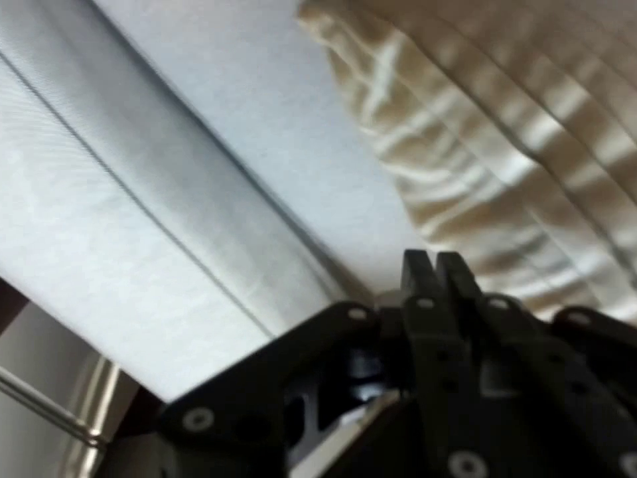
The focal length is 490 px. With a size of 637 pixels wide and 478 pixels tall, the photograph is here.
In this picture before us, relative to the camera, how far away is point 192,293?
442mm

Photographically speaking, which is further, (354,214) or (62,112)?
(354,214)

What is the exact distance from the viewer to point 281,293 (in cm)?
46.9

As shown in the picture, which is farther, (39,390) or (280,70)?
(39,390)

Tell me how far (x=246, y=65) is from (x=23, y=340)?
0.979 metres

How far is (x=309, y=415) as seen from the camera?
10.9 centimetres

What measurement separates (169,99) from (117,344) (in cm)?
26.8

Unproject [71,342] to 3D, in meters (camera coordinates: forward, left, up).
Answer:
(1.162, 0.577, -0.242)

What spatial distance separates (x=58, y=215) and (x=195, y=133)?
129mm

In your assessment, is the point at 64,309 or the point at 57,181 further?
the point at 64,309

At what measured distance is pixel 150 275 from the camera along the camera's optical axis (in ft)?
1.423

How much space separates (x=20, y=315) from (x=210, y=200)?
0.883m

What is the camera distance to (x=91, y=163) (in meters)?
0.364

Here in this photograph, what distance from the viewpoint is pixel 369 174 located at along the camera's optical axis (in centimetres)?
42.4

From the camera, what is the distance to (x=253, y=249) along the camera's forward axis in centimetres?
45.1

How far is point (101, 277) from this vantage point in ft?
1.465

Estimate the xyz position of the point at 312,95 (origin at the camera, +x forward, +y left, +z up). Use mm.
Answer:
(381, 4, 112)
